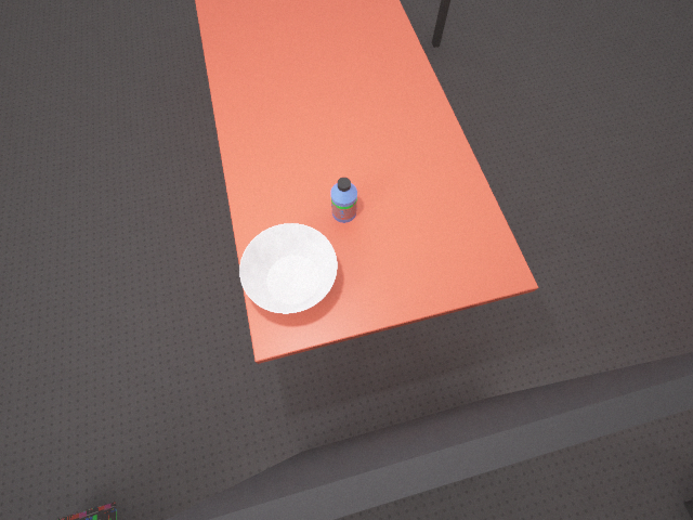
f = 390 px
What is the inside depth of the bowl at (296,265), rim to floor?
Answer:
about 0.08 meters
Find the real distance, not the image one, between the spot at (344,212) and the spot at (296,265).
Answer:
about 0.17 meters
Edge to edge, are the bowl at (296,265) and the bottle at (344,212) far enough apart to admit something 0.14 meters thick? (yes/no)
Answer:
no
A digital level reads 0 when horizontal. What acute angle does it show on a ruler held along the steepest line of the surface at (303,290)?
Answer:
about 0 degrees
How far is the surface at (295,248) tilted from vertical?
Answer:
about 30 degrees
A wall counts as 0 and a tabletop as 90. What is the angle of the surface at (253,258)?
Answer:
about 28 degrees
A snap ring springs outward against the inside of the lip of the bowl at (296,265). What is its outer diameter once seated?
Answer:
about 0.20 meters
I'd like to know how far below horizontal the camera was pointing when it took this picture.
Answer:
about 67 degrees
